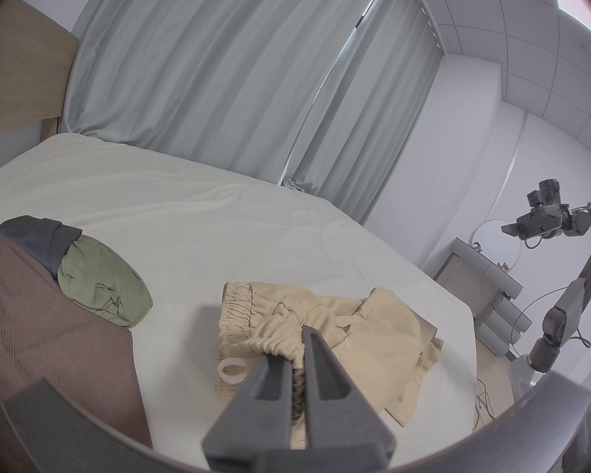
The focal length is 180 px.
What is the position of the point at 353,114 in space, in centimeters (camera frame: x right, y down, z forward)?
(46.9, -98.5, 129.3)

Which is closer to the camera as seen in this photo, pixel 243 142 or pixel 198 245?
pixel 198 245

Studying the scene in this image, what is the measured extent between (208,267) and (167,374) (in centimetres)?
19.0

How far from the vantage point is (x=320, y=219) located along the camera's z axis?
0.96m

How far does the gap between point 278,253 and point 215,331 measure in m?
0.27

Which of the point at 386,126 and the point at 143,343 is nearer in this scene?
the point at 143,343

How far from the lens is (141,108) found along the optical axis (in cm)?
62.6

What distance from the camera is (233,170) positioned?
1.14 m

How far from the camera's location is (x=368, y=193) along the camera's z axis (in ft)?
6.55

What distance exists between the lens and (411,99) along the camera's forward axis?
151.1 cm

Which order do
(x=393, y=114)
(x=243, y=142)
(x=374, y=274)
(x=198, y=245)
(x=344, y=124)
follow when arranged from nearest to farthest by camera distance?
(x=198, y=245), (x=374, y=274), (x=243, y=142), (x=344, y=124), (x=393, y=114)

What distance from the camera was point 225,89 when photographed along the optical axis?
2.647ft

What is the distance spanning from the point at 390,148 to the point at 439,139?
672 mm

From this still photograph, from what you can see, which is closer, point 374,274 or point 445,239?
point 374,274

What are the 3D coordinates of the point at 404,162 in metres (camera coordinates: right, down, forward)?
(1.306, -0.877, 1.930)

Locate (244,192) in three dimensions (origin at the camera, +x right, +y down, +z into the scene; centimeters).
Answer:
(-22.6, -19.3, 78.8)

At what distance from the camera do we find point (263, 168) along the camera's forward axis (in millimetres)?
1252

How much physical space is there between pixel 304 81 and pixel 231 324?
1.38 meters

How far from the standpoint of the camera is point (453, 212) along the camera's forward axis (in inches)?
68.14

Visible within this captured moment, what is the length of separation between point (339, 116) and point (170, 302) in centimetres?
152.3

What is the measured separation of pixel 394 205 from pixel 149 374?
240.8 centimetres

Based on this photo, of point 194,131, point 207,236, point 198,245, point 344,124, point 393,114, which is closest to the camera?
point 198,245

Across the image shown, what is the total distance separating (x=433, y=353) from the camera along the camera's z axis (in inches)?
10.60
